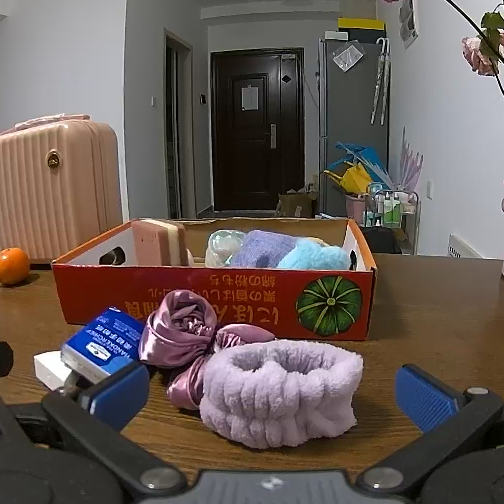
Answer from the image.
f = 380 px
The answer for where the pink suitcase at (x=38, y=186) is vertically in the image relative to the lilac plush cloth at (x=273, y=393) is up.
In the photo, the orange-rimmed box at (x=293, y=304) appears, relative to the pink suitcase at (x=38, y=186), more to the right.
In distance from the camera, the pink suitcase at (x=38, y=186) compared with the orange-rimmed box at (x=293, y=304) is farther.
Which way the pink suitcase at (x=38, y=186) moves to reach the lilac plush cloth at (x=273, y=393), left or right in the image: right.
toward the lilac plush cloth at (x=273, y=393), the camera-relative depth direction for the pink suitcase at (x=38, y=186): closer
